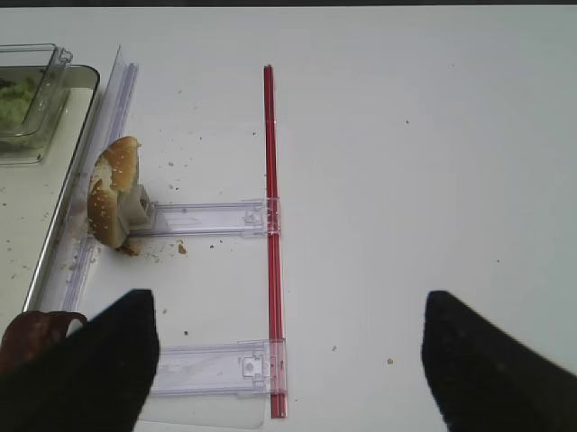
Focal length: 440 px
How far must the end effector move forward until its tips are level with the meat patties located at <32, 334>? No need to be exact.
Something like 13 cm.

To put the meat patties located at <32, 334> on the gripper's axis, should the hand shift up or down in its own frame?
Move the gripper down.

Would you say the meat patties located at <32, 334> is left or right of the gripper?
Looks like left.

